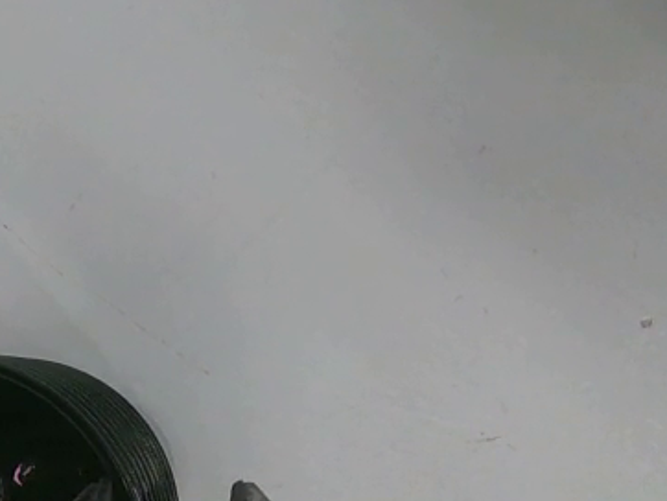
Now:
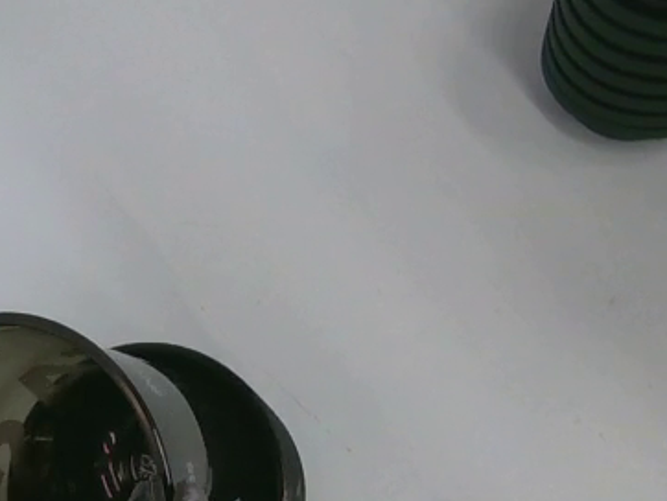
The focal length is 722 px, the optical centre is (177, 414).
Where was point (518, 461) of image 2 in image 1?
[399, 356]
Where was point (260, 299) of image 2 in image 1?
[74, 204]
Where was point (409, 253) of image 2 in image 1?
[244, 120]
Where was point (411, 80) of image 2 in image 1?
out of view
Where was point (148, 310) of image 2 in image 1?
out of view
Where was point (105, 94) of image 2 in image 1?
out of view
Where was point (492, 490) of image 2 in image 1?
[374, 395]
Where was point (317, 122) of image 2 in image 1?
out of view
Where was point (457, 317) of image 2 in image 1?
[310, 194]
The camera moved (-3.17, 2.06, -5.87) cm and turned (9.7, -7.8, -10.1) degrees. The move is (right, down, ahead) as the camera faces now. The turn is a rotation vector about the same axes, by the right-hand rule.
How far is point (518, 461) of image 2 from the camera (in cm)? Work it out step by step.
In image 1: (399, 356)
Lens distortion: small
Without the rotation = (399, 356) rotated by (-9.7, 7.8, 10.1) degrees = (509, 530)
Disparity in y = 530 - 461 = 69 px
Pixels from centre = 530 - 414 = 116 px
Depth = (focal length · move down - pixels from centre · move ahead) / disparity = (722 · 2.06 - 116 · (-5.87)) / 69 = (1487.32 - (-680.92)) / 69 = 2168.24 / 69 = 31.4 cm
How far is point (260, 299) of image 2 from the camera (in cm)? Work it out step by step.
In image 1: (74, 204)
Lens distortion: small
Without the rotation = (74, 204) rotated by (-9.7, 7.8, 10.1) degrees = (201, 327)
Disparity in x = 201 - 260 = -59 px
Pixels from centre = 201 - 177 = 24 px
Depth = (focal length · move right - pixels from centre · move ahead) / disparity = (722 · (-3.17) - 24 · (-5.87)) / (-59) = (-2288.74 - (-140.88)) / (-59) = -2147.86 / (-59) = 36.4 cm
